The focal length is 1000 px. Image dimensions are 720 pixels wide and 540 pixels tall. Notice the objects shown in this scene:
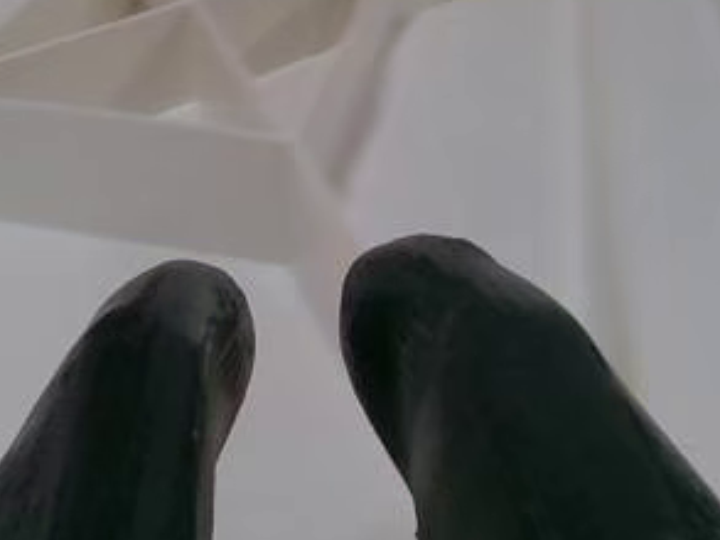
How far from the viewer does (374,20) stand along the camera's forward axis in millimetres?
288

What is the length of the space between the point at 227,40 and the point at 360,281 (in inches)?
6.97

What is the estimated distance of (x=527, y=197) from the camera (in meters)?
0.212

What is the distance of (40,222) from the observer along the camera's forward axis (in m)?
0.199

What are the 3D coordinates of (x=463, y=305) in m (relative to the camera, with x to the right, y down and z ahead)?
(0.008, 0.003, 0.083)

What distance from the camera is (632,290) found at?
182 millimetres

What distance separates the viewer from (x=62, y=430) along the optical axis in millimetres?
69

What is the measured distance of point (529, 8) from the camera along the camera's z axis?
0.320m

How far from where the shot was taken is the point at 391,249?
0.096 m

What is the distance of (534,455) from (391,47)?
225 mm

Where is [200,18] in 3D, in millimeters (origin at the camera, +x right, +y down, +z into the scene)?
(-42, -66, 255)

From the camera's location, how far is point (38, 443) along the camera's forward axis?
6.9cm

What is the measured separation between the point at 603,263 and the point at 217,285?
0.115 meters

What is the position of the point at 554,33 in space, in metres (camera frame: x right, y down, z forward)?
(0.057, -0.070, 0.300)

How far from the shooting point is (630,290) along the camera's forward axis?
18.2 centimetres

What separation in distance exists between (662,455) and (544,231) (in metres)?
0.131

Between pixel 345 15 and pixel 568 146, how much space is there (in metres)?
0.088

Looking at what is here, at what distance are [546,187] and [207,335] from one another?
145 mm
